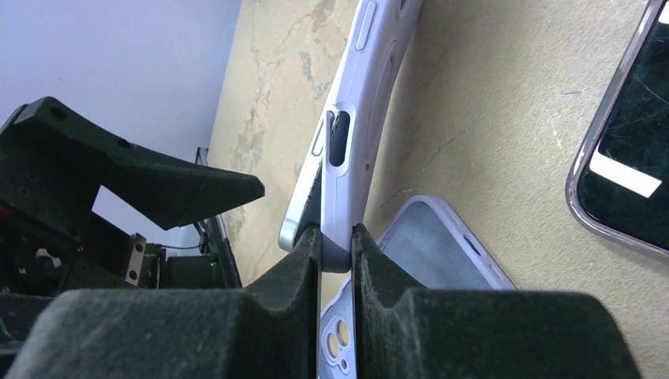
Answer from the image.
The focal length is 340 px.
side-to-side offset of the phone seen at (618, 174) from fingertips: 8.3cm to the right
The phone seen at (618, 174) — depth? roughly 9.9cm
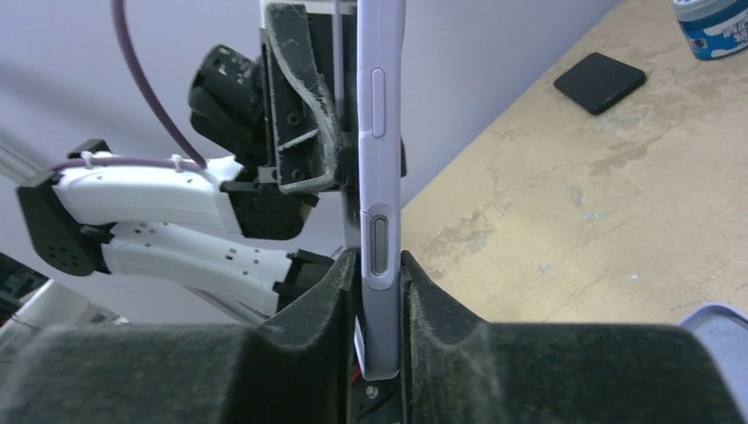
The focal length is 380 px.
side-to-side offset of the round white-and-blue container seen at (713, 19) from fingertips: 32.4cm to the right
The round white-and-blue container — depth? roughly 36.8cm
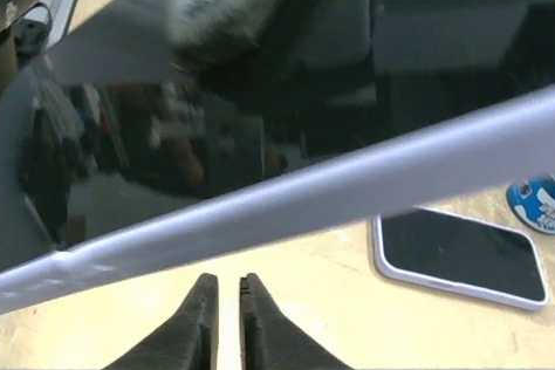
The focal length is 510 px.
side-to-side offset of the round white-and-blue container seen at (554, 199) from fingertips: 28.3cm to the right
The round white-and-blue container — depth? roughly 44.4cm
